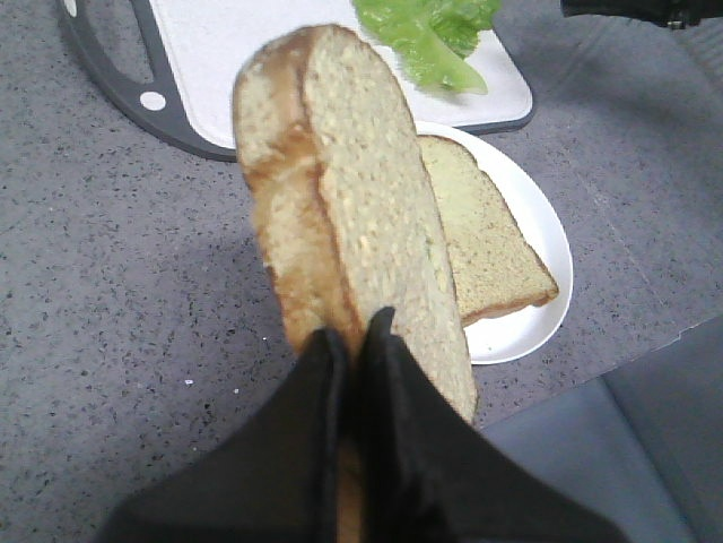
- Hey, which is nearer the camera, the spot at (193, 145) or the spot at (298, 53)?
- the spot at (298, 53)
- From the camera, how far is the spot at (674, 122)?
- Around 55.9 centimeters.
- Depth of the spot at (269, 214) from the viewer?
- 12.1 centimeters.
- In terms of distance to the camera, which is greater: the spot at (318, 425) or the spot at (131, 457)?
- The spot at (131, 457) is deeper.
